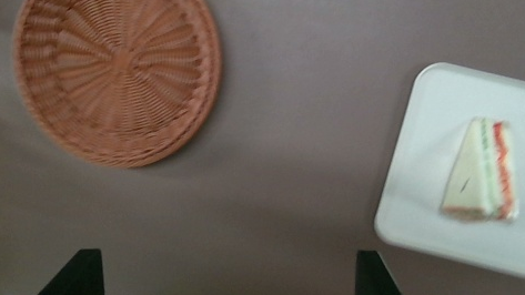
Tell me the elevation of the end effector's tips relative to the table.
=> The drop is 18.2 inches.
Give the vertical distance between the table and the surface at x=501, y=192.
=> It's 3.5 inches up.
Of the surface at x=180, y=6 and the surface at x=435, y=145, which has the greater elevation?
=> The surface at x=180, y=6 is higher.
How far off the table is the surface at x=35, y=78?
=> It's 1.4 inches up.
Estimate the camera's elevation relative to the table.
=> The camera is at 24.2 inches.
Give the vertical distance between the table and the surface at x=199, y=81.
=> It's 1.2 inches up.
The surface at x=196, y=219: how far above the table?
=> Its height is 0.0 inches.
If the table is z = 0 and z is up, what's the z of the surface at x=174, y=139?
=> Its height is 2.0 inches.
